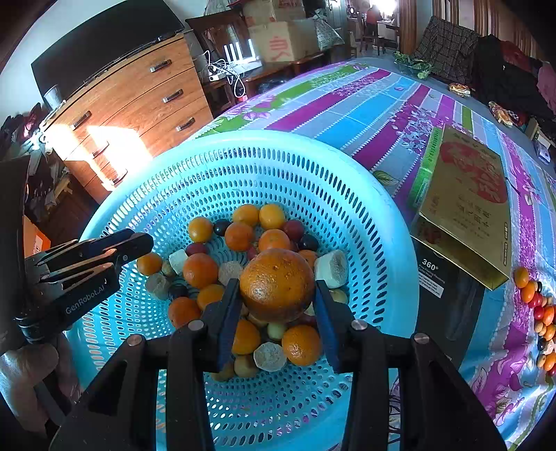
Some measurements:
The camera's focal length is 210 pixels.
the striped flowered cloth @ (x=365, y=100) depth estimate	482 millimeters.
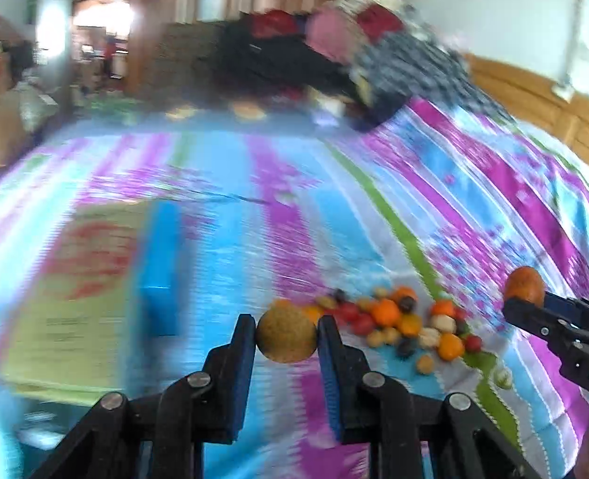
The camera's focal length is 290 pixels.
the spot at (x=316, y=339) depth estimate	113 millimeters.
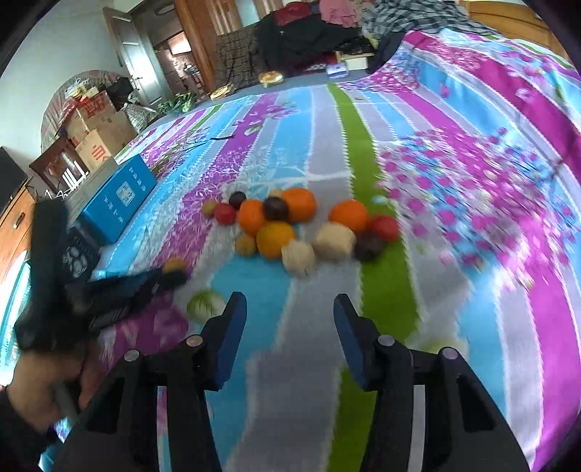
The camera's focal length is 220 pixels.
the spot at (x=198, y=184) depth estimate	348 millimeters.
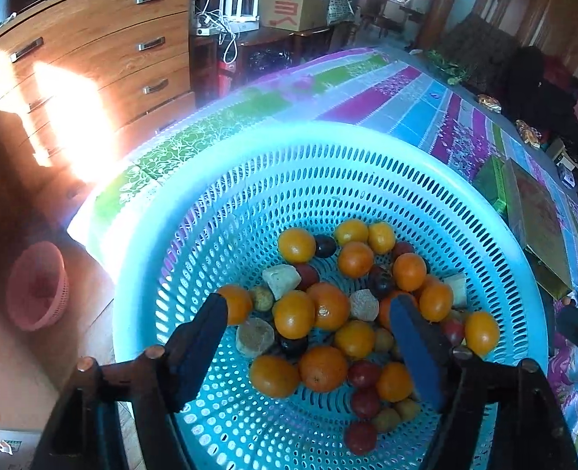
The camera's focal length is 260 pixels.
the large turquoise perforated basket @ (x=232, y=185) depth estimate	202 millimeters.
